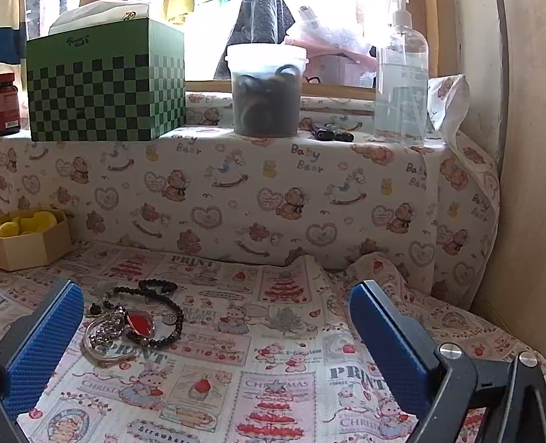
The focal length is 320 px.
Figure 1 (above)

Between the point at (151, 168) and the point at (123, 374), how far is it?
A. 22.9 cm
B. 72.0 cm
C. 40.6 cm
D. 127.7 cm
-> A.
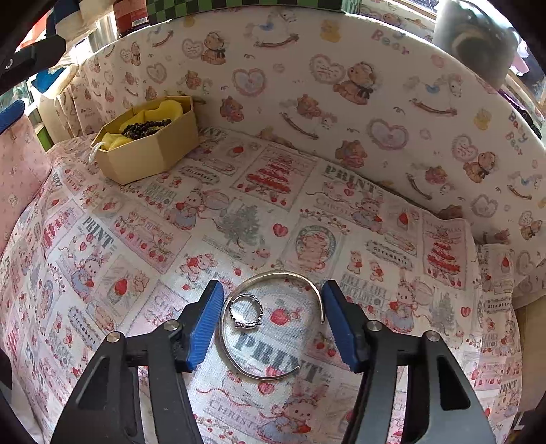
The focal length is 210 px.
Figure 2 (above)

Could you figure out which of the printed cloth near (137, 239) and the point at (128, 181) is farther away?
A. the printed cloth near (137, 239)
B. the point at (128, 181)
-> B.
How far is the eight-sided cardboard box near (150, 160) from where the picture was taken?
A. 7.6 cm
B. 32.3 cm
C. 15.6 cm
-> C.
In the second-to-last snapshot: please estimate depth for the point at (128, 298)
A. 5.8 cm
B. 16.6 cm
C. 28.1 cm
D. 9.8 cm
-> C.
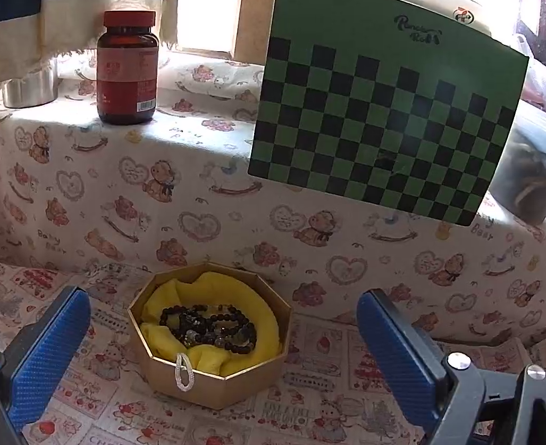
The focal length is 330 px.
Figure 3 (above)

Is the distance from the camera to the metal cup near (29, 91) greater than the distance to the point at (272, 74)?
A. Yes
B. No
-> A.
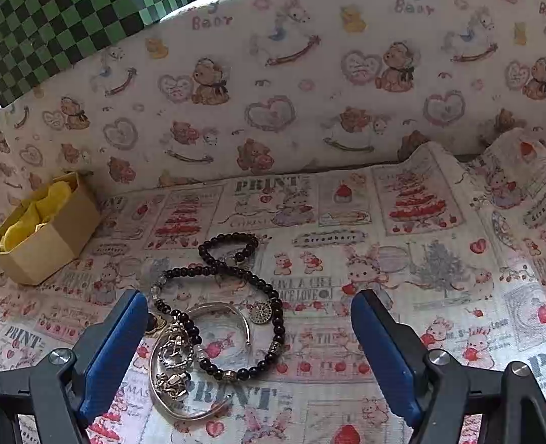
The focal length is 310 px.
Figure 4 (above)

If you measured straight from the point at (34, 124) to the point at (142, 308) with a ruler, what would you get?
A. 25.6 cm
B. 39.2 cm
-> A.
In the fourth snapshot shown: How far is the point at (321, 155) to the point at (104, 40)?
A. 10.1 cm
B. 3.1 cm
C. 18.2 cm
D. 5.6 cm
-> C.
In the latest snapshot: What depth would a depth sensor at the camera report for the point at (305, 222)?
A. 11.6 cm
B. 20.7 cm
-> B.
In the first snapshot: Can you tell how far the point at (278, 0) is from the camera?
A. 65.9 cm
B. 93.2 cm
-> A.
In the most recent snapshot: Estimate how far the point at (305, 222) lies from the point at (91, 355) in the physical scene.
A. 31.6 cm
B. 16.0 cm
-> B.
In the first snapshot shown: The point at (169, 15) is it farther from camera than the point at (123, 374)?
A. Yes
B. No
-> A.
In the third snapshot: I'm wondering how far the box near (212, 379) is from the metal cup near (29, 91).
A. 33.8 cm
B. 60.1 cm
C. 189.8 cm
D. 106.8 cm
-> A.
